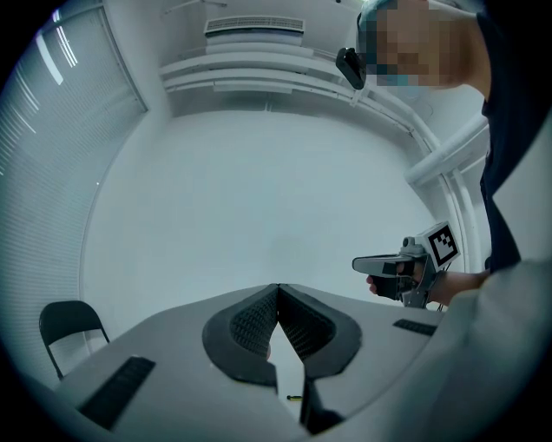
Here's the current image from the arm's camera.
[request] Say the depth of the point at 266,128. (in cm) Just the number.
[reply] 107.7
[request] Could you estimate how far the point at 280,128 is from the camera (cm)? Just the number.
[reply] 110.0
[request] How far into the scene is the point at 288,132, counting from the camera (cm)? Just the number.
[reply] 108.7
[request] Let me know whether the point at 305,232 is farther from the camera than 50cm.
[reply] yes
